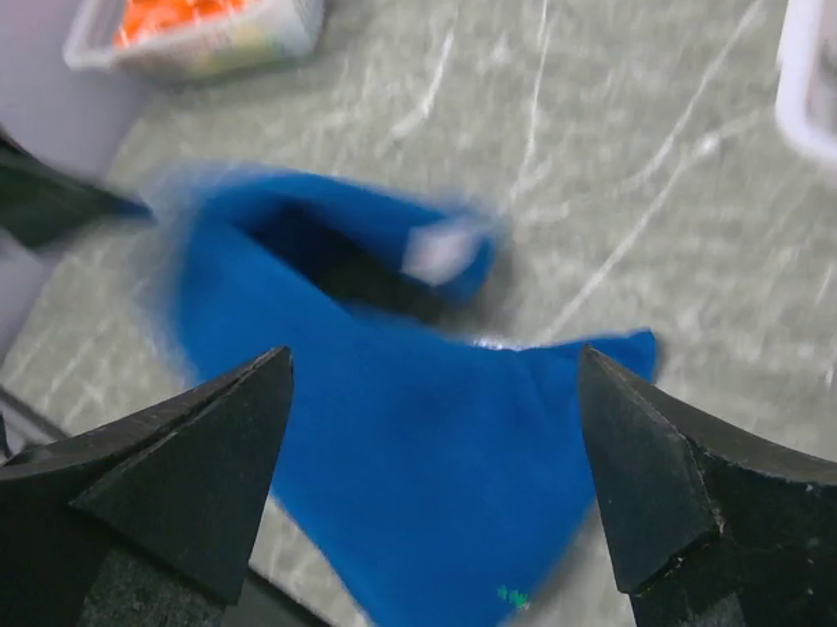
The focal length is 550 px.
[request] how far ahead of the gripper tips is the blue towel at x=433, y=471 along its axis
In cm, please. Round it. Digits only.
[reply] 6
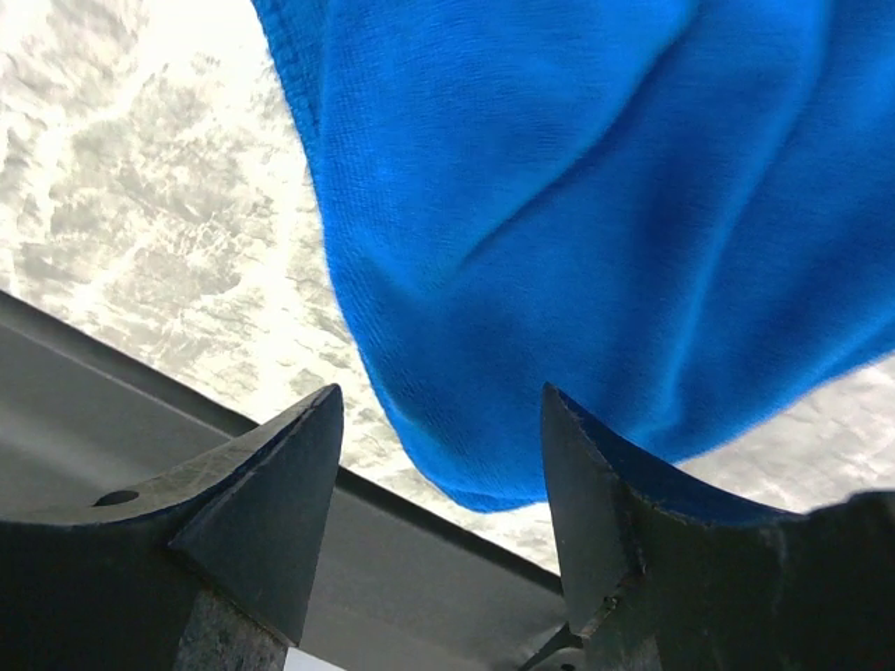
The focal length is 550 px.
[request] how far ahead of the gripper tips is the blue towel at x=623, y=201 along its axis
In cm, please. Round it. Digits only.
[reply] 3
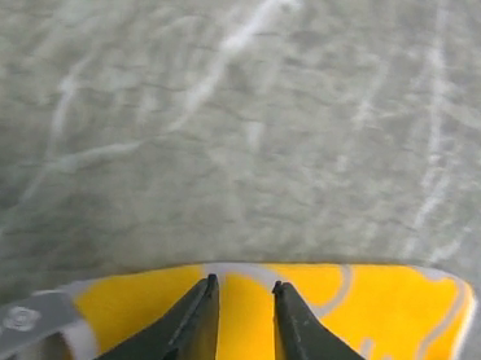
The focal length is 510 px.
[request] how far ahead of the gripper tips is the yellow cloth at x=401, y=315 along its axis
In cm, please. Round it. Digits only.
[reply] 5
